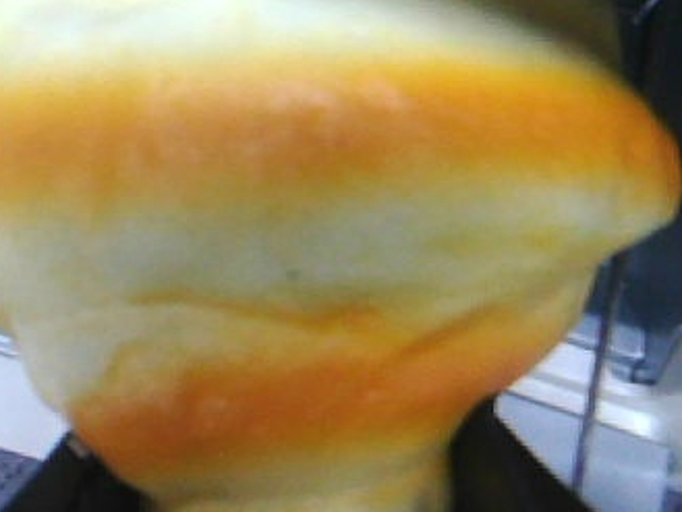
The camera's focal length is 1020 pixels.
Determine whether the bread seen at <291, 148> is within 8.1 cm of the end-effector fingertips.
yes

